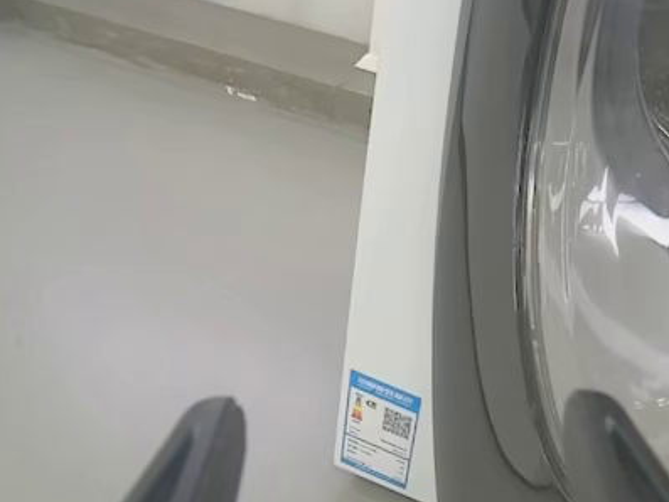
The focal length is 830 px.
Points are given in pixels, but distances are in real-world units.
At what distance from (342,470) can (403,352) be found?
17.0 centimetres

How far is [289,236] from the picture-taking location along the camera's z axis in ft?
3.825

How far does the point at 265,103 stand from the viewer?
5.079 ft

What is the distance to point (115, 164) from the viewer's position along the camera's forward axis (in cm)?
130.1

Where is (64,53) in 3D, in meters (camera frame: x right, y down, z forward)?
(-0.498, -0.364, 1.629)

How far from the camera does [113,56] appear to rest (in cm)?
163.4

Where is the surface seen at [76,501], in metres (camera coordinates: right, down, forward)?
(-0.227, 0.222, 0.729)

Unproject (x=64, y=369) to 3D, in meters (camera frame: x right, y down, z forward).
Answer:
(-0.280, 0.126, 0.879)

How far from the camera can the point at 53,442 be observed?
0.791 meters

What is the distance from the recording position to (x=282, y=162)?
4.420 feet

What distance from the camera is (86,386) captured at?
2.834 ft

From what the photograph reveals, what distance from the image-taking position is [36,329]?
93.6 cm

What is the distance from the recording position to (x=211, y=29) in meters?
1.546
